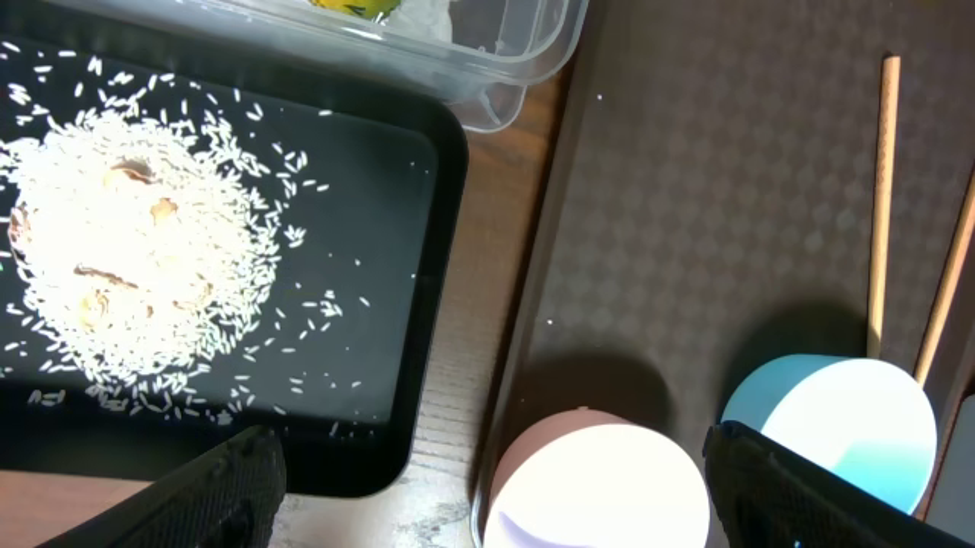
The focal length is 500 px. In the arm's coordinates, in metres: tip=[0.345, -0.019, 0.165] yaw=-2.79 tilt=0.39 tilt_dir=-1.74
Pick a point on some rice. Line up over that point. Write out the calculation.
Rice: at (130, 267)
Where the gripper would land: (425, 301)
Error right in the image ~ -0.141 m
Error up in the image ~ 0.020 m
Image right, in the arm's axes = (cos(yaw), sin(yaw)) = (cos(-2.79), sin(-2.79)) = (-0.939, -0.344)
Image up, in the arm's axes = (-sin(yaw), cos(yaw)) = (0.344, -0.939)
Move = error right * image right + error up * image up = -0.141 * (-0.939, -0.344) + 0.020 * (0.344, -0.939) = (0.139, 0.030) m
Target = tip + move = (0.345, -0.019) + (0.139, 0.030) = (0.484, 0.011) m
Distance to move = sqrt(0.139**2 + 0.030**2) = 0.142 m
Lined up before the move (within 0.02 m)? 0.142 >= 0.02, so no
